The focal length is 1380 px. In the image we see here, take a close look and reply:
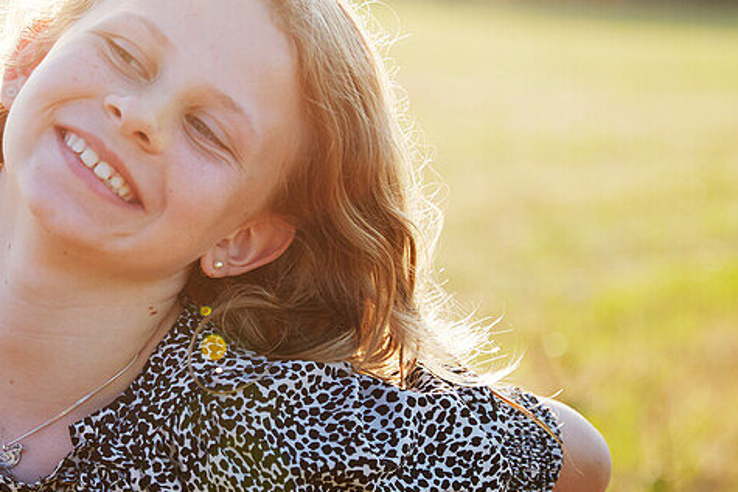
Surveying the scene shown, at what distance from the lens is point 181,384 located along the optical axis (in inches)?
57.3

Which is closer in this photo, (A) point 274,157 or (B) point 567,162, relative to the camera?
(A) point 274,157

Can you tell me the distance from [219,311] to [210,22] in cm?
32

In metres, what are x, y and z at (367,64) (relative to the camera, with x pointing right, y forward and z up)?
(0.00, 1.54, 0.20)

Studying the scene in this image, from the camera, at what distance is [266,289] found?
157 cm

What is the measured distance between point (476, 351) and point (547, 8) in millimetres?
28780

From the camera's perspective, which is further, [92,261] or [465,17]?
[465,17]

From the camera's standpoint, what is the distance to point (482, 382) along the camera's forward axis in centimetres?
158

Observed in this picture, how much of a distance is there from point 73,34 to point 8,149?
14 cm

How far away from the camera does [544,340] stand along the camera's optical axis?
501cm

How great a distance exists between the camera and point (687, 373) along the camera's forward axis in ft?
16.5

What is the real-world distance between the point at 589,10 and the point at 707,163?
20.9 meters

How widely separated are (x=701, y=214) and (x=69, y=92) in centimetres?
761

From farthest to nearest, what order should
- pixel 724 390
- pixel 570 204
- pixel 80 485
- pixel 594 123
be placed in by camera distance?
pixel 594 123 > pixel 570 204 > pixel 724 390 > pixel 80 485

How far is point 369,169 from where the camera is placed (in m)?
1.56

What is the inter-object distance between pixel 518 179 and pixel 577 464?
24.4ft

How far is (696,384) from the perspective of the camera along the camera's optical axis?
4928 millimetres

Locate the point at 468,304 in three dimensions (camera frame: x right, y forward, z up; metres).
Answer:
(0.38, 5.55, -0.23)

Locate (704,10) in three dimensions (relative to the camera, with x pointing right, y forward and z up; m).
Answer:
(8.39, 36.35, 5.98)

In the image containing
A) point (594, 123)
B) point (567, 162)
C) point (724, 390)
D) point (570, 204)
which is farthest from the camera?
point (594, 123)

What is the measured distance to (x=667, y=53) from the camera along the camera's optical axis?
21.5 m

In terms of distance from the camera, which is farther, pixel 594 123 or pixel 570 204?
pixel 594 123

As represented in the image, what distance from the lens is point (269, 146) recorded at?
1471mm
